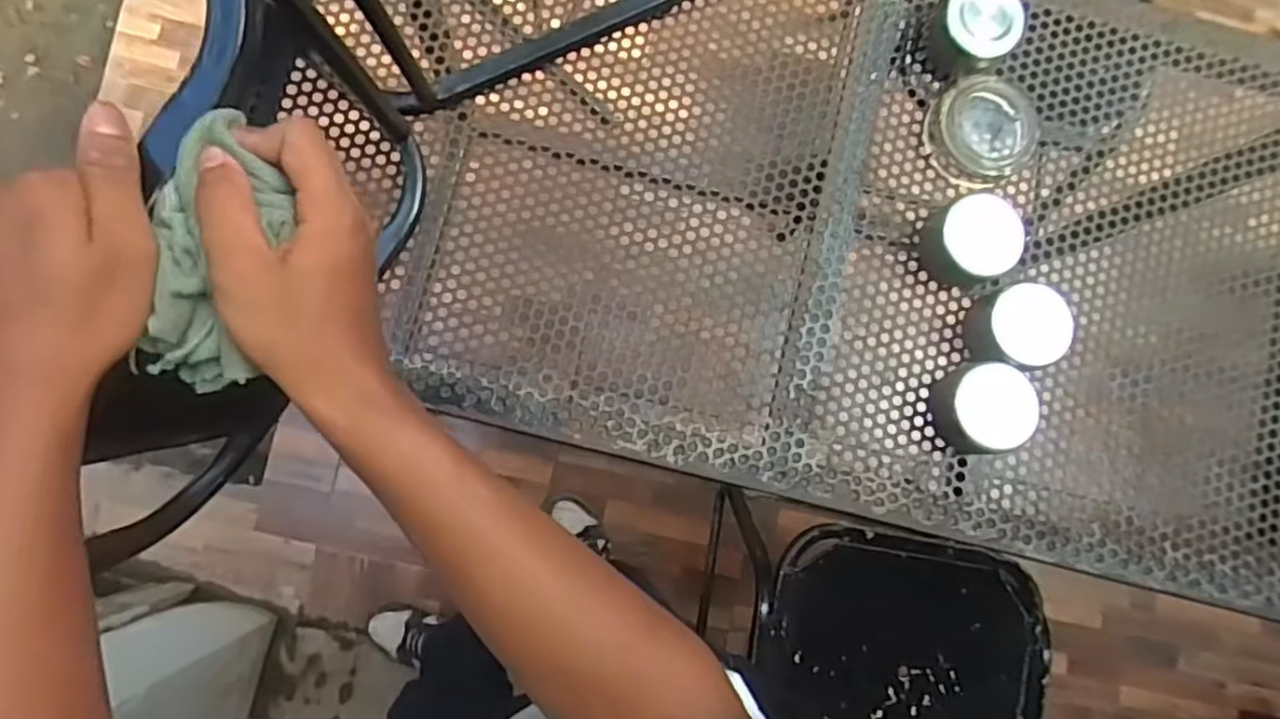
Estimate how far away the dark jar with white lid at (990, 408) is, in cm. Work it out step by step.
Edges: (927, 407), (1040, 407)
Actual size ≈ 10.2 cm
Size in the image = 1040 - 927 = 113 px
Focal length ≈ 710 px
Depth = focal length * actual size / size in the image = 710 * 10.2 / 113 = 64.1 cm
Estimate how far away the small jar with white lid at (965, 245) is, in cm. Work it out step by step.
Edges: (918, 242), (1025, 242)
Actual size ≈ 9.9 cm
Size in the image = 1025 - 918 = 107 px
Depth = focal length * actual size / size in the image = 710 * 9.9 / 107 = 65.7 cm
